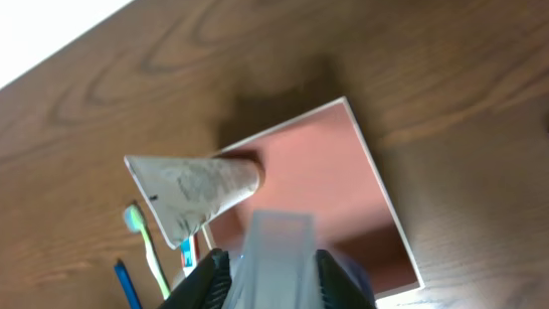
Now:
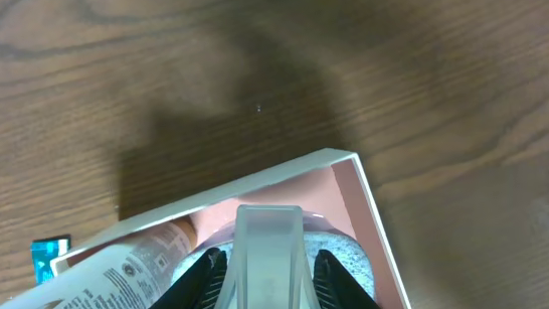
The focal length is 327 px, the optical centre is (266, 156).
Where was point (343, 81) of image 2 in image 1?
[358, 61]
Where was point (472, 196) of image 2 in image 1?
[468, 138]
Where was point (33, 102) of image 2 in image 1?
[171, 97]
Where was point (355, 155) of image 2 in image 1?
[344, 100]
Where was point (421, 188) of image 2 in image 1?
[424, 134]
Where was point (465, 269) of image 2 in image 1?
[466, 196]
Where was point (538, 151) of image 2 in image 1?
[527, 97]
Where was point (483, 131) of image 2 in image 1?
[473, 86]
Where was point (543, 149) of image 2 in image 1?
[532, 95]
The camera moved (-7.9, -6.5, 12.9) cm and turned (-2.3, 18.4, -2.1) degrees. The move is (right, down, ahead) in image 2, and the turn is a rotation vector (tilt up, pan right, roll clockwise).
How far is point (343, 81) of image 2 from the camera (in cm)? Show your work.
Same point in image 1: (358, 61)
Lens distortion: small
With the camera's turn undone = (358, 61) rotated by (2.3, -18.4, 2.1) degrees = (255, 52)
Disparity in x = 255 - 343 = -88 px
Pixels from centre = 255 - 266 = -11 px
Depth = (focal length · move right - pixels from centre · move ahead) / disparity = (327 · (-7.9) - (-11) · 12.9) / (-88) = (-2583.3 - (-141.9)) / (-88) = -2441.4 / (-88) = 27.7 cm
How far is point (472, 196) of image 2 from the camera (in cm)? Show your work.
Same point in image 1: (468, 138)
Lens distortion: small
With the camera's turn undone = (468, 138) rotated by (2.3, -18.4, 2.1) degrees = (344, 133)
Disparity in x = 344 - 472 = -128 px
Pixels from centre = 344 - 266 = 78 px
Depth = (focal length · move right - pixels from centre · move ahead) / disparity = (327 · (-7.9) - 78 · 12.9) / (-128) = (-2583.3 - 1006.2) / (-128) = -3589.5 / (-128) = 28.0 cm
